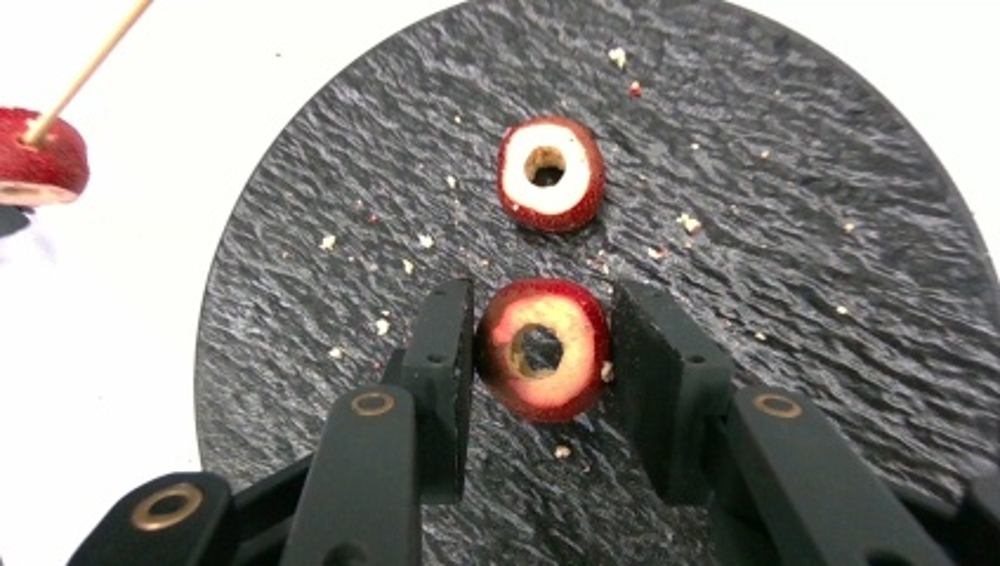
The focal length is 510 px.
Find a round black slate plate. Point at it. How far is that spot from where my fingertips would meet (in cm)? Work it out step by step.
Where the fingertips would meet: at (539, 312), depth ≈ 11.2 cm
Round black slate plate: at (758, 145), depth ≈ 13.3 cm
Ahead = object depth − fingertip depth = 13.3 − 11.2 = 2.1 cm
Right of the fingertips ≈ 5.9 cm
Down from the fingertips ≈ -4.2 cm
Distance = √(ahead² + right² + down²) = √(2.1² + 5.9² + (-4.2)²) = 7.5 cm
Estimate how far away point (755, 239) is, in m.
0.132
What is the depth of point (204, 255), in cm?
19.3
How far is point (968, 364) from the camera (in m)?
0.110
